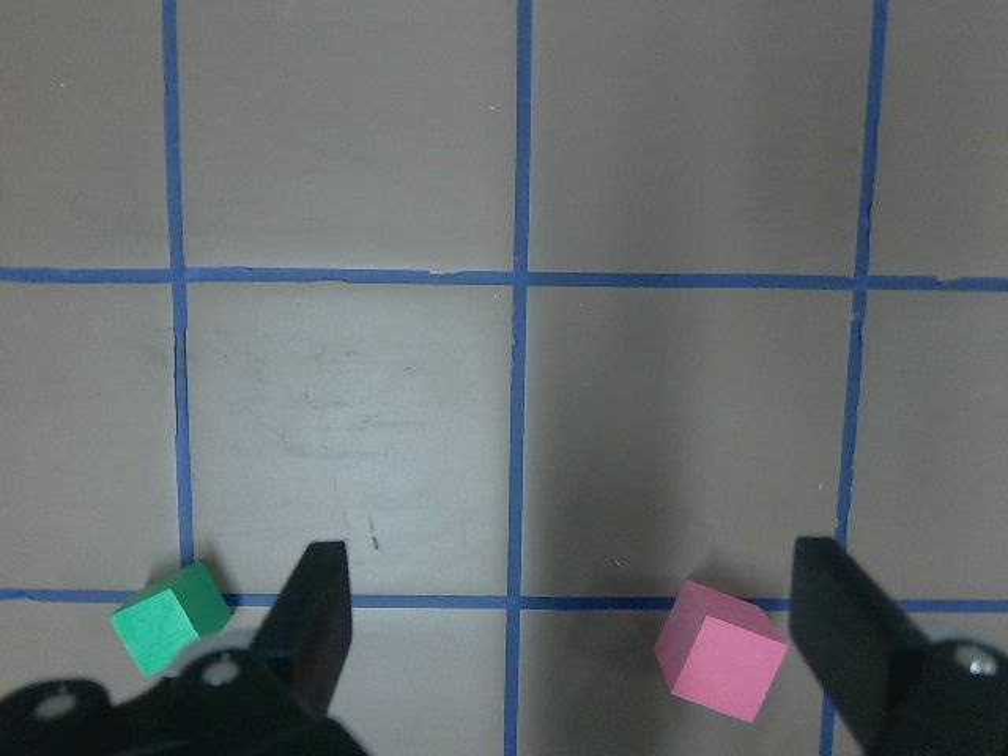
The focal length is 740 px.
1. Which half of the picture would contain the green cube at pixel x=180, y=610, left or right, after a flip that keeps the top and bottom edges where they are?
Right.
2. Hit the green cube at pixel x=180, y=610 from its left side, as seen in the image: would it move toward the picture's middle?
Yes.
